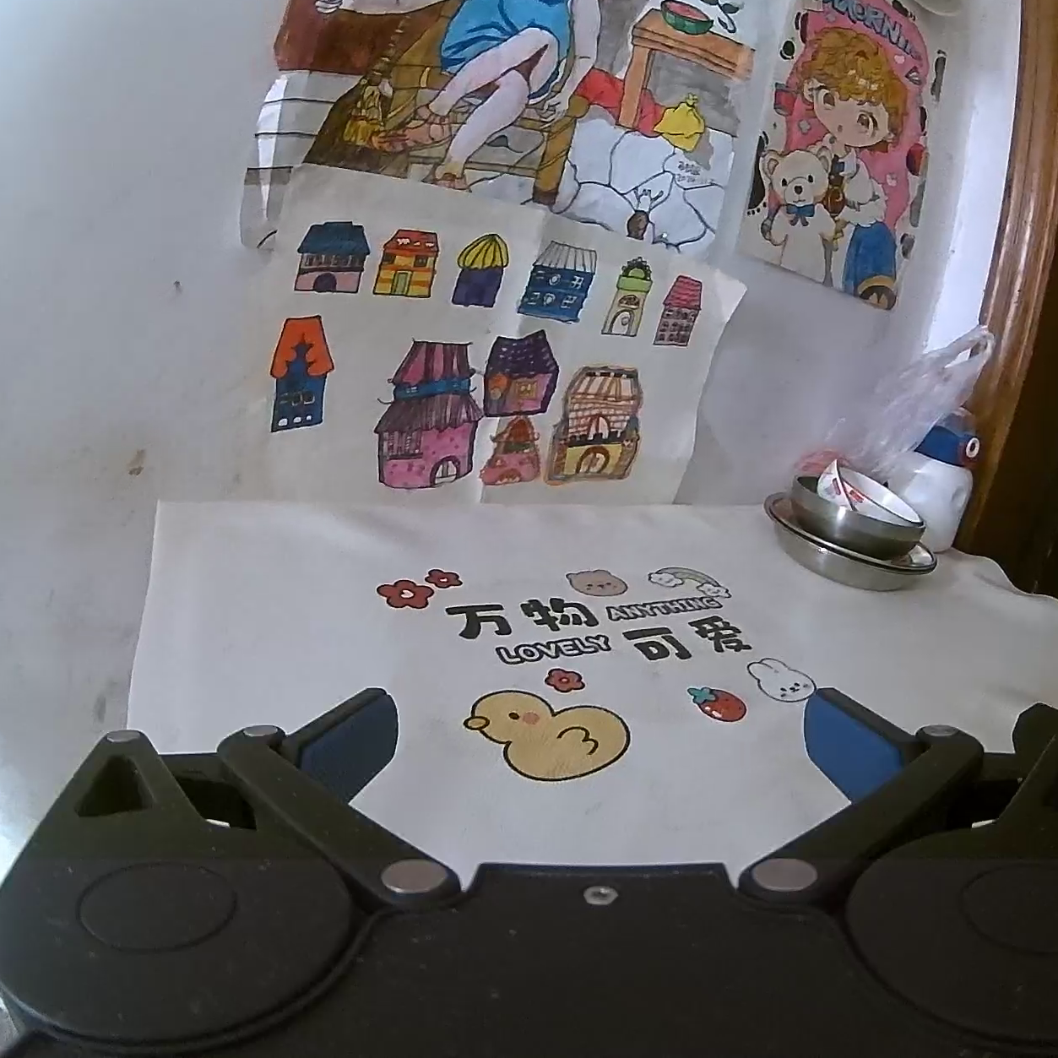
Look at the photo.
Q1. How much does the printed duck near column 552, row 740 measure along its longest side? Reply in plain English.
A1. 7.3 cm.

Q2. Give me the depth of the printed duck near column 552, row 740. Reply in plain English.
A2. Approximately 27.3 cm.

